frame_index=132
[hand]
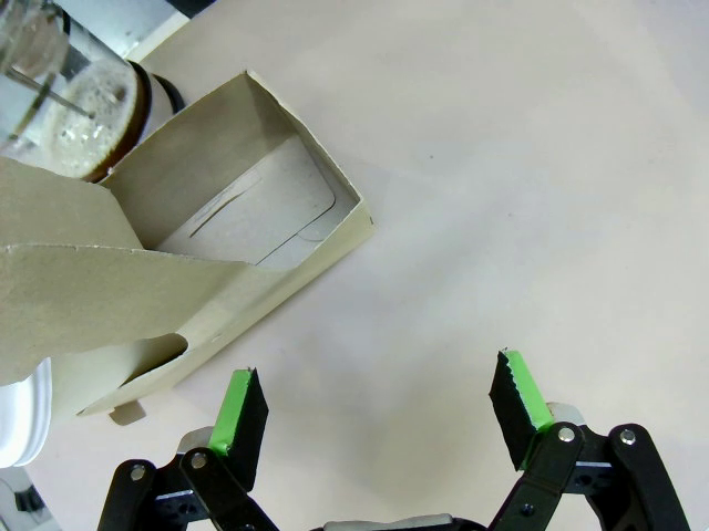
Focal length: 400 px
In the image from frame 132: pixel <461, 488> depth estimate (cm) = 22.2
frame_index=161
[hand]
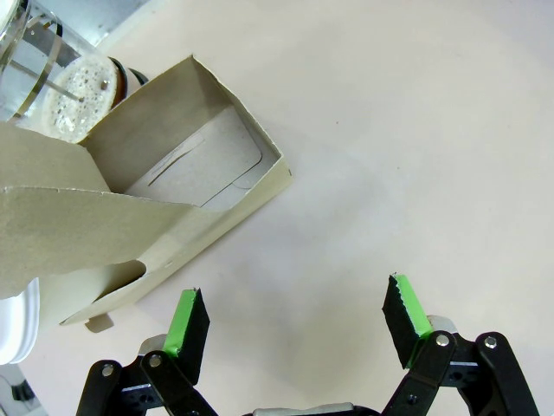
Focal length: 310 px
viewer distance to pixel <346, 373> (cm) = 22.4
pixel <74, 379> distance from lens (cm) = 26.0
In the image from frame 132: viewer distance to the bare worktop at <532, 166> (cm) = 22.8
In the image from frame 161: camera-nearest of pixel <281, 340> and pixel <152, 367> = pixel <152, 367>
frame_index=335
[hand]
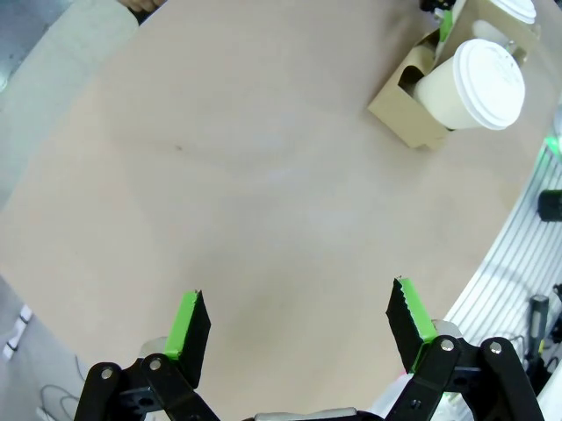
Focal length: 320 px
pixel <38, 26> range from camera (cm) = 110.4
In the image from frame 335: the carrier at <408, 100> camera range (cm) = 31.9
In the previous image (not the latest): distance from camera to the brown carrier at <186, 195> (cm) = 25.1
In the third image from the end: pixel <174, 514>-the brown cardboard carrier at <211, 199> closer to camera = pixel <174, 514>
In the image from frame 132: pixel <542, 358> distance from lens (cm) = 22.1
